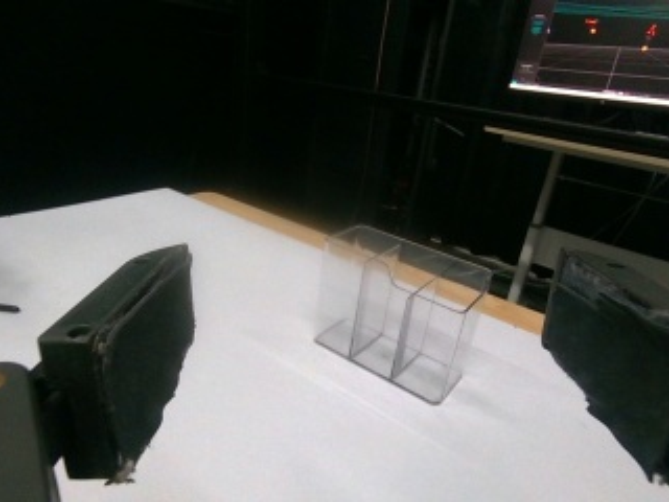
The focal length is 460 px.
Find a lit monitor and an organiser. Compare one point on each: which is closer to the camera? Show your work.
Lit monitor: at (644, 53), depth ≈ 133.6 cm
Organiser: at (404, 314), depth ≈ 34.5 cm
Compare the depths: 34.5 < 133.6
Closer: organiser
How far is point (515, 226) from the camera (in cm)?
204.8
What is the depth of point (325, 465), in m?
0.292
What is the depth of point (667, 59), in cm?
130.6
